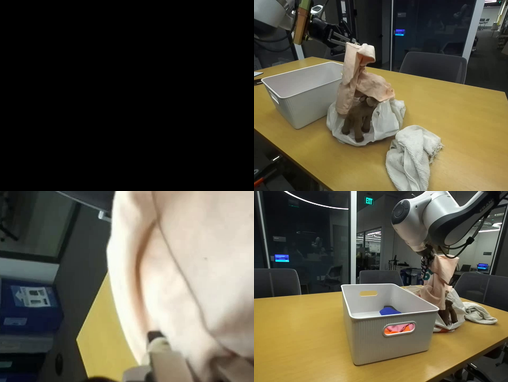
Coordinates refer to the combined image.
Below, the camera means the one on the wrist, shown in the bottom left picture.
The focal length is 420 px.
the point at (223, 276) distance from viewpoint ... 13.5 cm
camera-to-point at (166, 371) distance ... 12.4 cm
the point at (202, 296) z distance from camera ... 13.6 cm
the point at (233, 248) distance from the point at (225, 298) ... 1.8 cm
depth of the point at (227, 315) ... 12.9 cm
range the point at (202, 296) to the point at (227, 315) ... 1.1 cm
